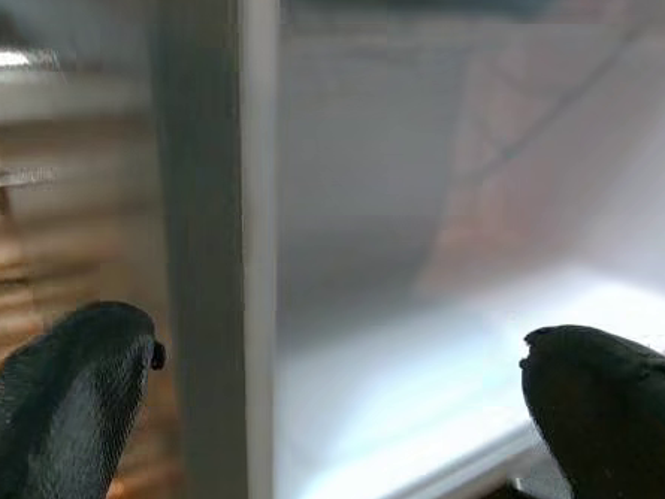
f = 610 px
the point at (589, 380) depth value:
8.4cm
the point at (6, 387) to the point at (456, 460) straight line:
27.9cm
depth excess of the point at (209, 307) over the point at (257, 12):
2.5cm
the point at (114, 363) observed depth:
8.2cm
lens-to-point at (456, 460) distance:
30.9cm
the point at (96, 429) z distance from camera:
7.6cm
